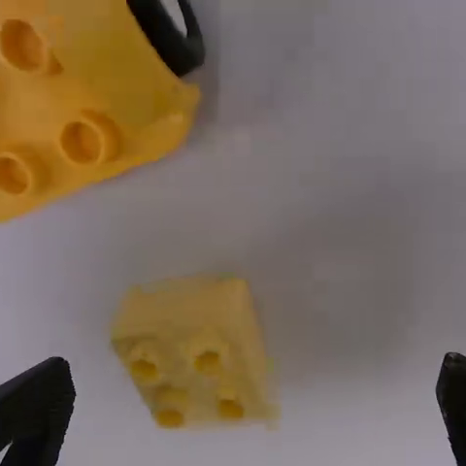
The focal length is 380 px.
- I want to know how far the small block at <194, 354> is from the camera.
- It's 91 mm away.
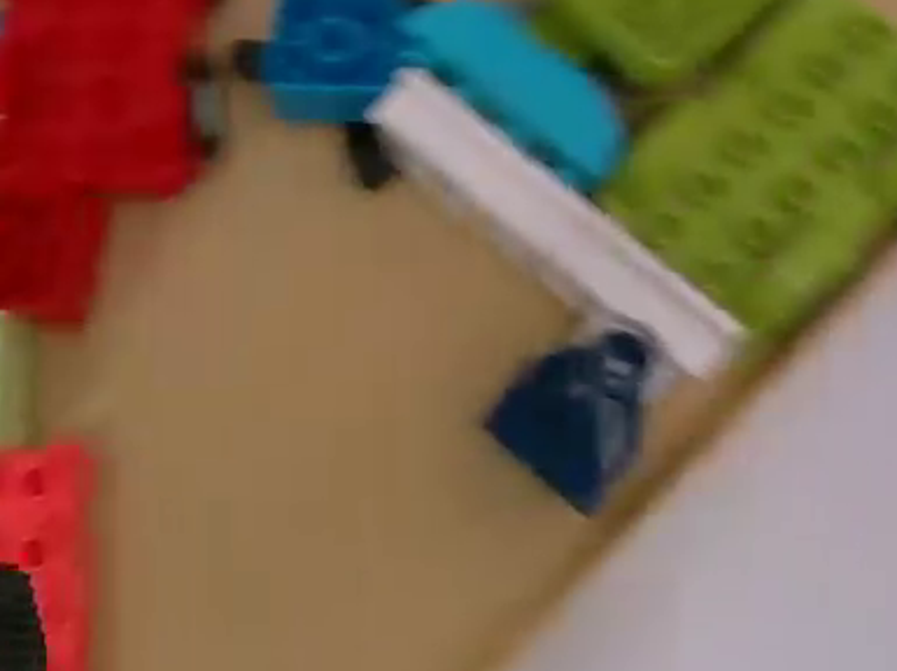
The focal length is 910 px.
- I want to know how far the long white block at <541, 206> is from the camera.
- It's 210 mm away.
